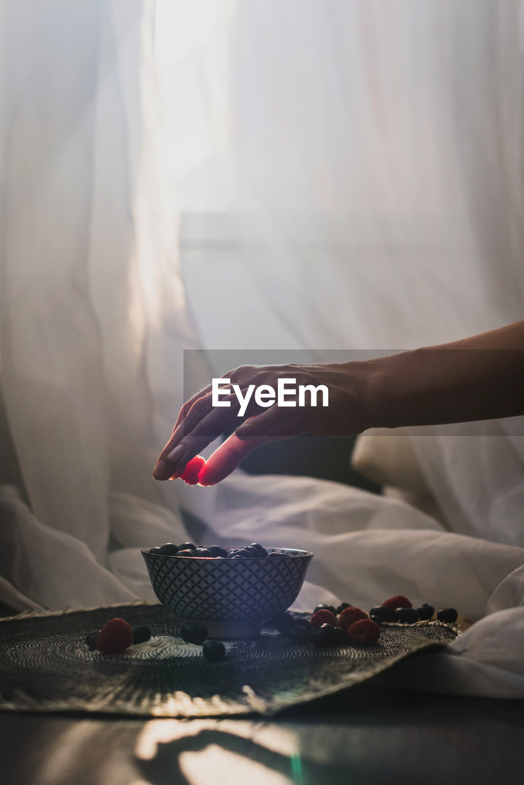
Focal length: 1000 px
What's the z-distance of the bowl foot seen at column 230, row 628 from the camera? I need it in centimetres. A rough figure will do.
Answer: The bowl foot seen at column 230, row 628 has a depth from the camera of 70 centimetres.
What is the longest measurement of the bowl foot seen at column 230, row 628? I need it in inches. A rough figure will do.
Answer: Judging from the image, the bowl foot seen at column 230, row 628 is about 2 inches long.
